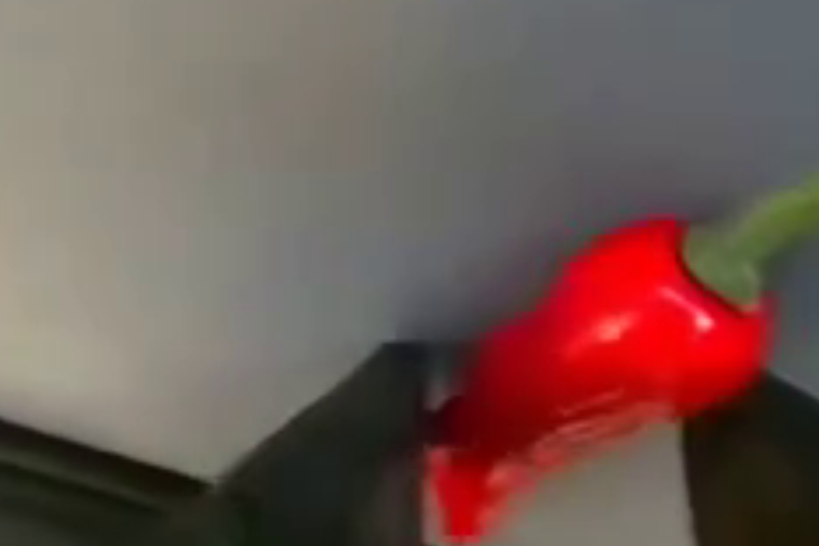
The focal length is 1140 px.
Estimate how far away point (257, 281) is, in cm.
11.5
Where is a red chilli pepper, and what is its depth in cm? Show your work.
Pixel: (610, 344)
Edge pixels: (584, 248), (677, 413)
Span in the image = sqrt((677 - 584)^2 + (413 - 248)^2) = 189 px
Real span ≈ 1.6 cm
Distance = focal length * real span / span in the image = 1140 * 1.6 / 189 = 9.7 cm
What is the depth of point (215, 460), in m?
0.16
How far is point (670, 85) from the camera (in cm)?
8.2
